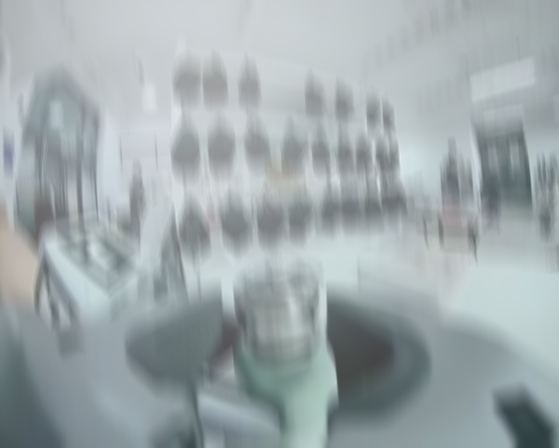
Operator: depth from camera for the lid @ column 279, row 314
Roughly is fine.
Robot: 0.1 m
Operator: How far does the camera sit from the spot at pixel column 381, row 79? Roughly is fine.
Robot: 2.1 m
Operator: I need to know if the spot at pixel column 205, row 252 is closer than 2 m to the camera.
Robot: Yes
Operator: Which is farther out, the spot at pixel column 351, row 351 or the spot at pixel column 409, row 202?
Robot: The spot at pixel column 409, row 202
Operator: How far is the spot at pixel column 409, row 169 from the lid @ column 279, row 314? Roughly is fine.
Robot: 5.8 m
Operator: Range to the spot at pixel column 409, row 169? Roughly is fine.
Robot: 4.2 m
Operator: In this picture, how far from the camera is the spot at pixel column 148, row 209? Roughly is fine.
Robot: 1.1 m
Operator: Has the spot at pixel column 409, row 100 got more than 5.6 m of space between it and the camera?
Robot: No
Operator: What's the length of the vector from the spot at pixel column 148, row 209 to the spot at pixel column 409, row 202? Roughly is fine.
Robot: 5.9 m
